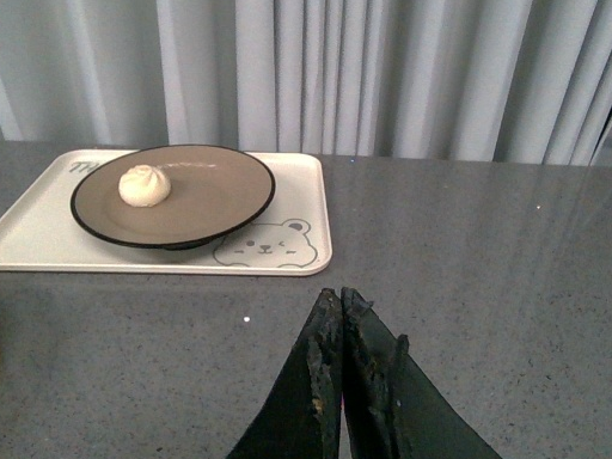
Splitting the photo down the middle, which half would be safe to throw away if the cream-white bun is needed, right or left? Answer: right
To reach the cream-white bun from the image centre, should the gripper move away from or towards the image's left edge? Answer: towards
